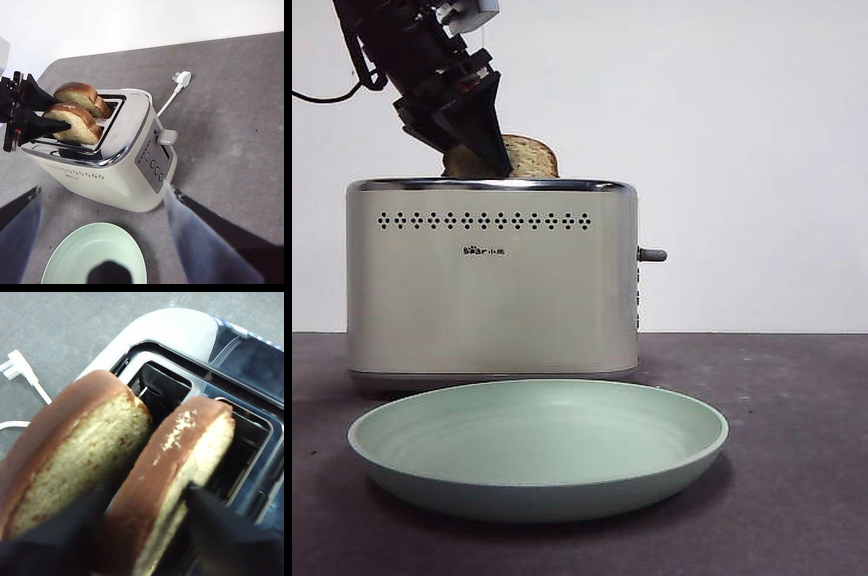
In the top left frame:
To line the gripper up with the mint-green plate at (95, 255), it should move 0.017 m to the left and 0.301 m down.
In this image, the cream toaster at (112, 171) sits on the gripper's right.
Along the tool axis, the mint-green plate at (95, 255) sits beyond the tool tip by 0.267 m.
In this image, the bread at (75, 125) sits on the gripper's left.
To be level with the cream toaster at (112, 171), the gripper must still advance 0.227 m.
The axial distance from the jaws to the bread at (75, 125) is 0.288 m.
